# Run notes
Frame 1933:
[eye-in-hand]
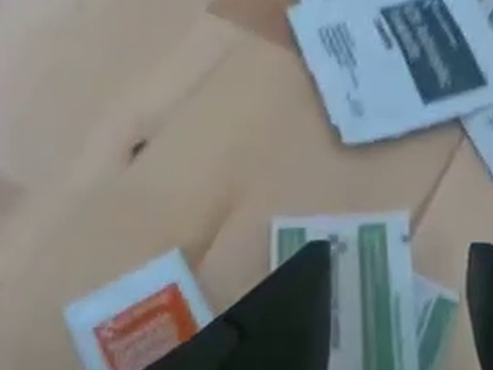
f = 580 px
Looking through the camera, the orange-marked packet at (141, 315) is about fifteen centimetres away.
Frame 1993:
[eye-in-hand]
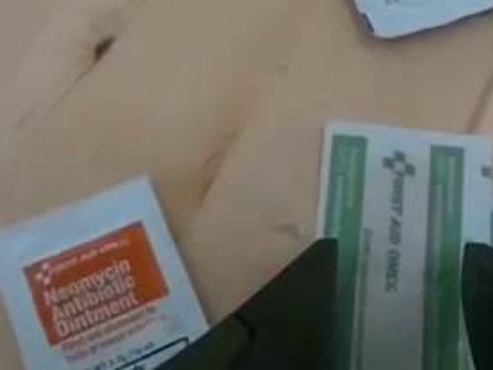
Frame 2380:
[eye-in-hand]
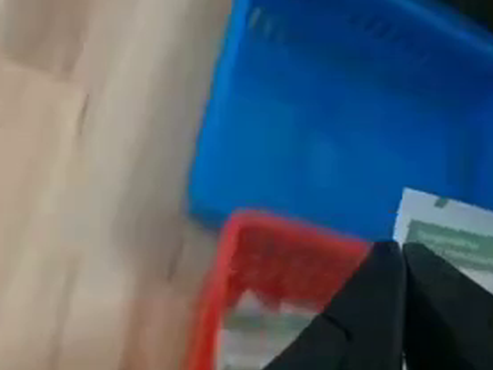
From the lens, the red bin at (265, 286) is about twenty-one centimetres away.
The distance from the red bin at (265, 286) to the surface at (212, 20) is twelve centimetres.
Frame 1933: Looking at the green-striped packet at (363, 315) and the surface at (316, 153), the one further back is the surface at (316, 153).
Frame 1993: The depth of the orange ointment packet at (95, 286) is eleven centimetres.
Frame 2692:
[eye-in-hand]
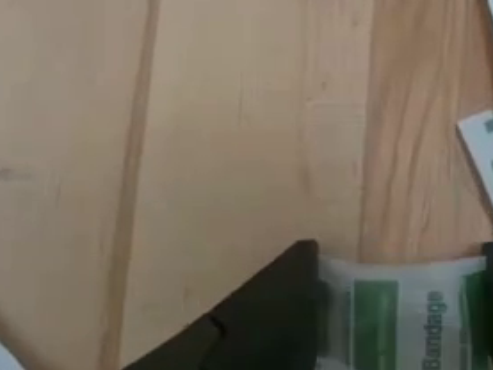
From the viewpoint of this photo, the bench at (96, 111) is twelve centimetres away.
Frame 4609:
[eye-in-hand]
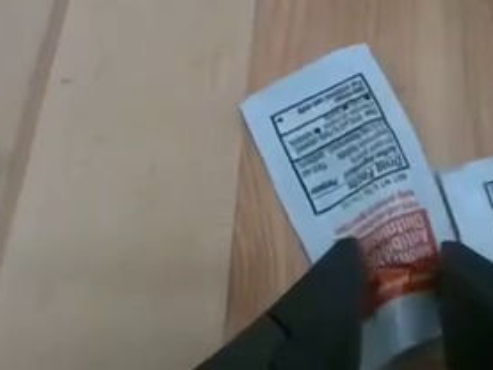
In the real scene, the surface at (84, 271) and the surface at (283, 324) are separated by six centimetres, point to point.
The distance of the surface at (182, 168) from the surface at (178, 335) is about four centimetres.
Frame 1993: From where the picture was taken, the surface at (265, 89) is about twelve centimetres away.
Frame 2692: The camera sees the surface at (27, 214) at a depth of twelve centimetres.
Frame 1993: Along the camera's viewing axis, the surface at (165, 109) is twelve centimetres out.
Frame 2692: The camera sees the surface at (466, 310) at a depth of eleven centimetres.
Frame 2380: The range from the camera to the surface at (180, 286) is twenty-three centimetres.
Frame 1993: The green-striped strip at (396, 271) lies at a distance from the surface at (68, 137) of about seven centimetres.
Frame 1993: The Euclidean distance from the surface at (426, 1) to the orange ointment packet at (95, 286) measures nine centimetres.
